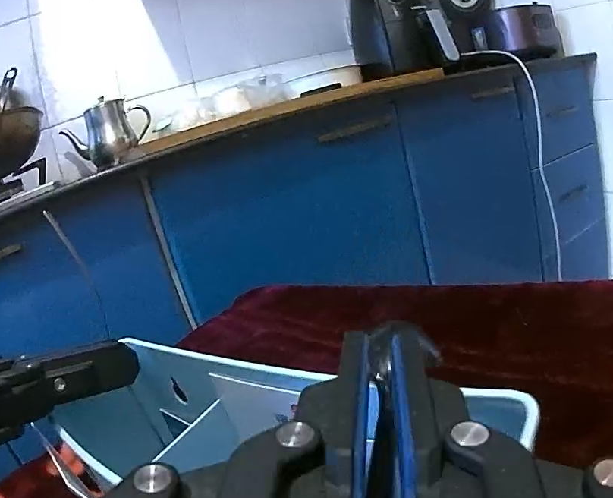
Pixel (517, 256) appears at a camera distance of 1.058 m.
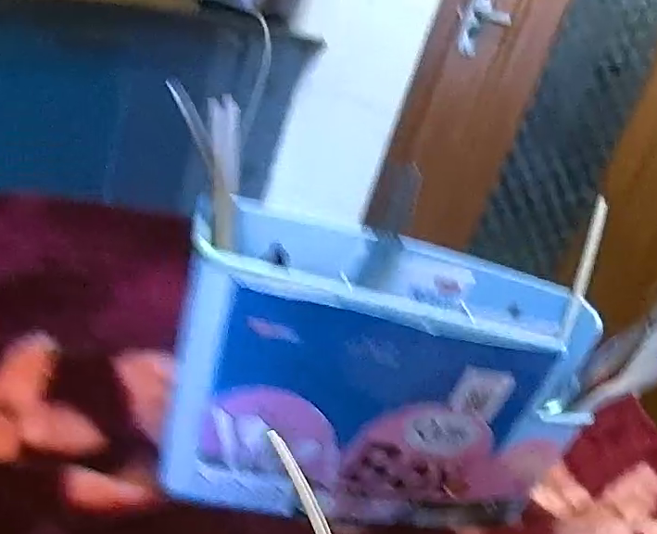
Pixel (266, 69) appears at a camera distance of 1.322 m.
